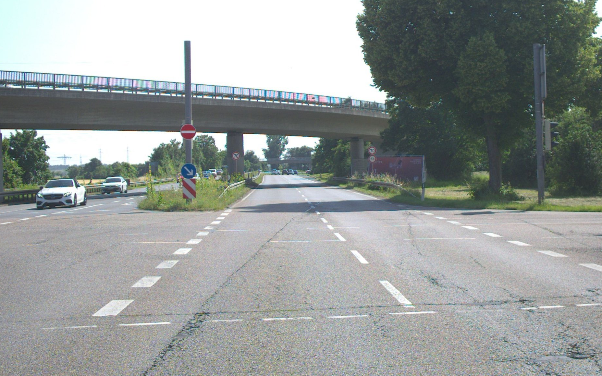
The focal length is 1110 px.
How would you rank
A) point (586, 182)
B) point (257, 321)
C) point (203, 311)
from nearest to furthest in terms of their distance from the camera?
point (257, 321) < point (203, 311) < point (586, 182)

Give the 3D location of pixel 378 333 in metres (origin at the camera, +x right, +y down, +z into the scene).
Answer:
(0.73, 1.36, 10.49)

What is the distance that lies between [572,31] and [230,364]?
44.2 metres

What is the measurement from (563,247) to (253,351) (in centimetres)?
1342

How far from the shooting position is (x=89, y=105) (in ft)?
251

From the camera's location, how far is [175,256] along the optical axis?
65.4 ft

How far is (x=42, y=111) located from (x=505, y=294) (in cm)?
6278

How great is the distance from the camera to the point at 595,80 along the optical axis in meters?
49.3

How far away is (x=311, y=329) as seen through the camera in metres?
10.7

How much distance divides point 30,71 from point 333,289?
186ft

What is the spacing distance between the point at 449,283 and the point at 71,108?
63.0 metres

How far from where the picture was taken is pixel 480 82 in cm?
5028

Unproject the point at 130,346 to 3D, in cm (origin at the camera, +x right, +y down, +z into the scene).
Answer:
(-148, 137, 964)

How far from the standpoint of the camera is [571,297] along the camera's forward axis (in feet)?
43.1

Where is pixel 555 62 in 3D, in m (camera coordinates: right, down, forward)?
(9.58, -4.69, 41.91)

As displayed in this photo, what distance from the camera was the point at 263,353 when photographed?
9.29 metres

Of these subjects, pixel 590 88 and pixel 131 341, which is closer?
pixel 131 341

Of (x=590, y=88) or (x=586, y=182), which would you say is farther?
(x=586, y=182)

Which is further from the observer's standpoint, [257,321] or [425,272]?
[425,272]

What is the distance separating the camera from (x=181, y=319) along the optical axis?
1140cm

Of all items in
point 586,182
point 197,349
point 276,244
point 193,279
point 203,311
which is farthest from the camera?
point 586,182

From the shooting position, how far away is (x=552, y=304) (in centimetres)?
1253

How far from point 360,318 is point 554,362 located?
2.93 metres
